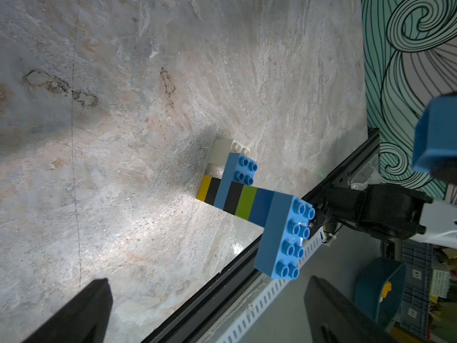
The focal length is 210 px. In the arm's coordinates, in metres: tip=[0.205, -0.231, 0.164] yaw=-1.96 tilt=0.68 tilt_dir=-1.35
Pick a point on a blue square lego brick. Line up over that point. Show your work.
Blue square lego brick: pixel (291, 213)
Spot straight below the gripper: (128, 208)
Error right in the image ≈ 0.095 m
Error up in the image ≈ 0.012 m (measured parallel to the ground, though from here the point appears below the landing spot)
Image right, in the arm's axes = (cos(yaw), sin(yaw)) = (cos(-1.96), sin(-1.96)) = (-0.379, -0.925)
Image up, in the arm's axes = (-sin(yaw), cos(yaw)) = (0.925, -0.379)
Move = error right * image right + error up * image up = 0.095 * (-0.379, -0.925) + 0.012 * (0.925, -0.379) = (-0.025, -0.092) m
Goal = tip + move = (0.205, -0.231) + (-0.025, -0.092) = (0.180, -0.323) m
Distance to move = sqrt((-0.025)^2 + (-0.092)^2) = 0.095 m
Lined up before the move (within 0.02 m)? 0.095 >= 0.02, so no
